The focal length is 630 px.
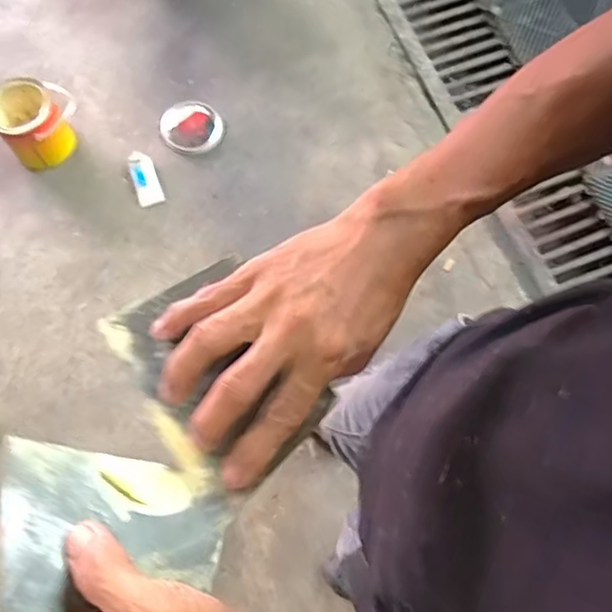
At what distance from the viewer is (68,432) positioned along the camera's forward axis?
4.732 feet

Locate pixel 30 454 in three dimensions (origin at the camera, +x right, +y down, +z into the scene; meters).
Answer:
(-0.144, 0.077, 0.327)

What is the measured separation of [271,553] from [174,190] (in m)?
0.87

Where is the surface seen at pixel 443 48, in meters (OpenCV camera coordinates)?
(0.386, -0.724, 1.757)

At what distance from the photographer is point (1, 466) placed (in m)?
1.40

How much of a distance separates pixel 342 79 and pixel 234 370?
58.69 inches

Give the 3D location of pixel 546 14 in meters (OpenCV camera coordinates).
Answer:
(0.683, -0.827, 1.771)

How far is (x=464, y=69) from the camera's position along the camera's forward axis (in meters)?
1.74

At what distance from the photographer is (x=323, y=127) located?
1617mm

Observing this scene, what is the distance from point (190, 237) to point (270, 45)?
2.098ft

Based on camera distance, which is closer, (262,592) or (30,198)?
(262,592)

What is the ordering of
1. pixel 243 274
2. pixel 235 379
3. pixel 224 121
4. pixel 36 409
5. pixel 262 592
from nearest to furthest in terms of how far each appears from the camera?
pixel 235 379
pixel 243 274
pixel 262 592
pixel 36 409
pixel 224 121

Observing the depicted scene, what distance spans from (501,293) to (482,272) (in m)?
0.07

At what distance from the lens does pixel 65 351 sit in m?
1.44

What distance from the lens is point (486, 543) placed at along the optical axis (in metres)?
0.32

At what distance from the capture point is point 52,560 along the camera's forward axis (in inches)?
12.00

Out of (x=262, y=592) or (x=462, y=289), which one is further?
(x=462, y=289)

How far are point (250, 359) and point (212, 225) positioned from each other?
3.822ft

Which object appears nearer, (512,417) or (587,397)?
(587,397)

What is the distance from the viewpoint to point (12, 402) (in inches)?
55.21

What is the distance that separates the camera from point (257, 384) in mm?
330

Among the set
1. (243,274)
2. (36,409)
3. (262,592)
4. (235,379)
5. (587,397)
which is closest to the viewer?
(587,397)

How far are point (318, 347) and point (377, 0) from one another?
1724mm
